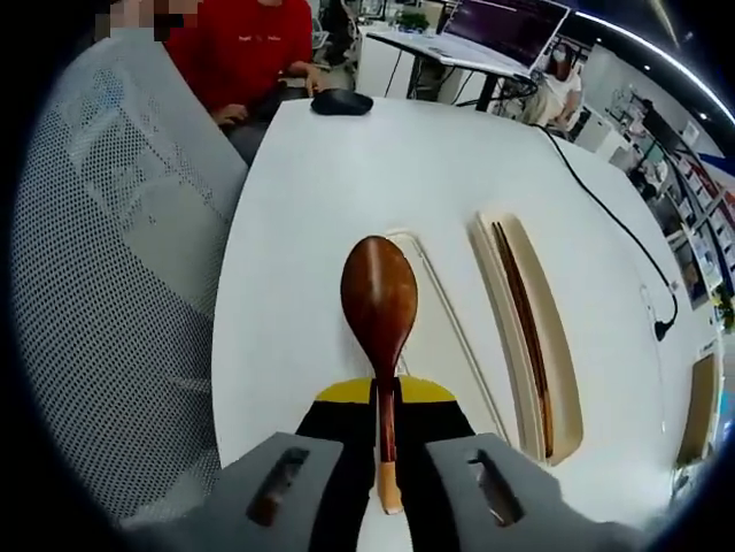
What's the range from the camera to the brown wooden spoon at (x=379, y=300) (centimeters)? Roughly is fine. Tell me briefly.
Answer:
Roughly 13 cm from the viewpoint.
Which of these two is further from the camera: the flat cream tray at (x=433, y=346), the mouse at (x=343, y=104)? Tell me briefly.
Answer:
The mouse sits farther back.
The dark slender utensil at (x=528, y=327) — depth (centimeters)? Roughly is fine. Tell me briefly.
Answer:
17 cm, roughly.
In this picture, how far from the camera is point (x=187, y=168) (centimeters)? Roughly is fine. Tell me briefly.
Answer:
16 cm or so.
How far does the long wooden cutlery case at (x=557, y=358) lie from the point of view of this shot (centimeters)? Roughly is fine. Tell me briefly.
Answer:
Close to 15 cm.
